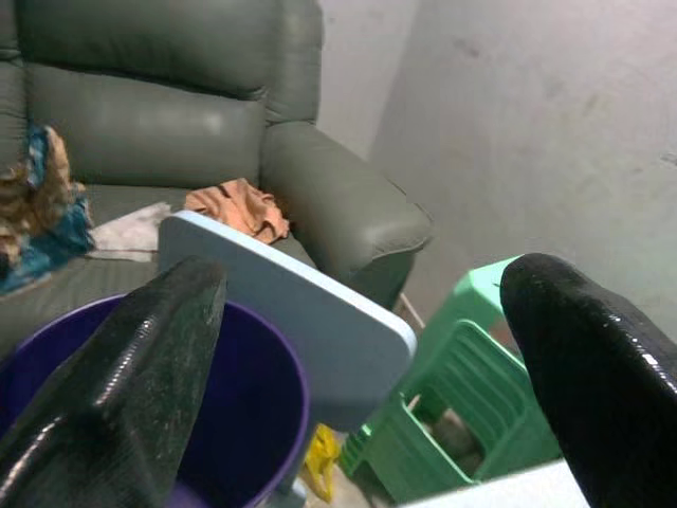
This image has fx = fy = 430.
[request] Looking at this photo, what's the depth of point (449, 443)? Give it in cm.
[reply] 83.8
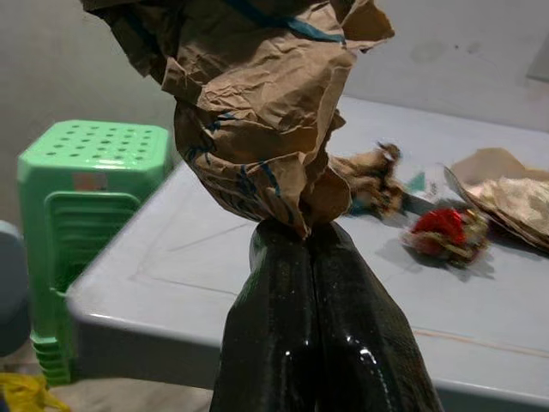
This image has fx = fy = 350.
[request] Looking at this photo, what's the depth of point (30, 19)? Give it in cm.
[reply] 82.6
